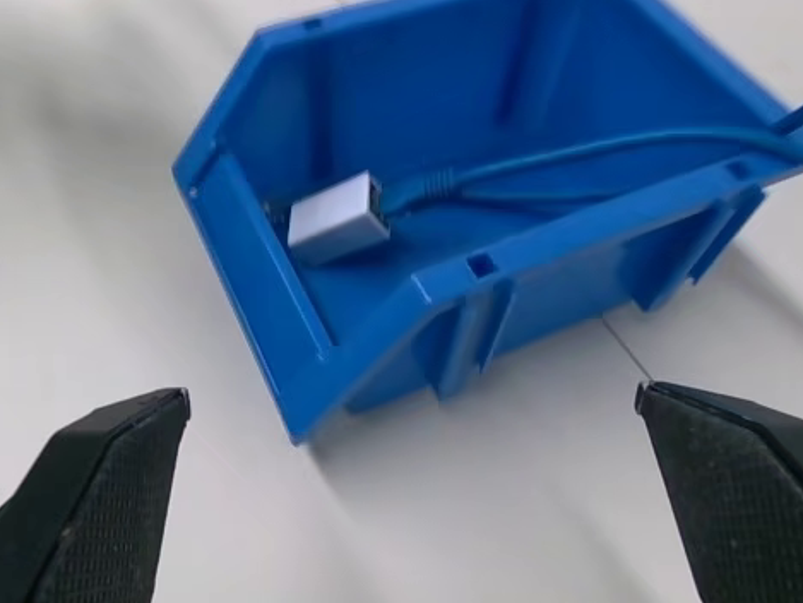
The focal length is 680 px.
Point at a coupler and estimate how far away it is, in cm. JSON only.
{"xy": [331, 220], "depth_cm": 23.9}
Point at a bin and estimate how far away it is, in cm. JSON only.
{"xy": [374, 346], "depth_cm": 17.8}
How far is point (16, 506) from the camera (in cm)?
6.7
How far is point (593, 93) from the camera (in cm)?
25.7
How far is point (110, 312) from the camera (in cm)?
25.5
